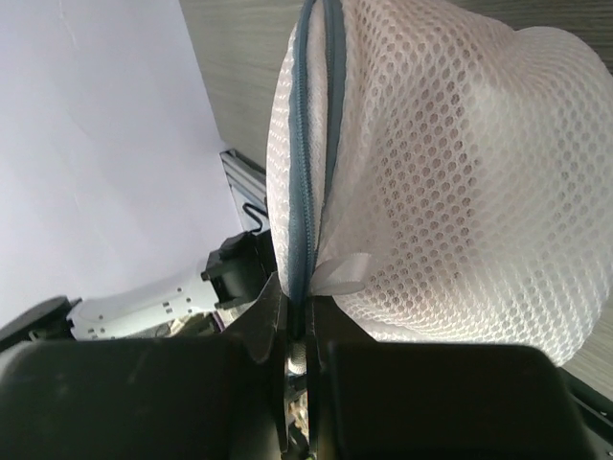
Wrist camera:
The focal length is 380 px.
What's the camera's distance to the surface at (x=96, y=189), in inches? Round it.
Roughly 26in.
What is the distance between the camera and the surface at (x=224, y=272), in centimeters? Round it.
48cm or so.
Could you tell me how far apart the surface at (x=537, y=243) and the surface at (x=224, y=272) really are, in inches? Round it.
I'd say 16in.
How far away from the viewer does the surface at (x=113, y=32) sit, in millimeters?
Depth: 581mm.
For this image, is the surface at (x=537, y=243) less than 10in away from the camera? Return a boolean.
true
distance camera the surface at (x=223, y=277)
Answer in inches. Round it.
Somewhere near 19in.
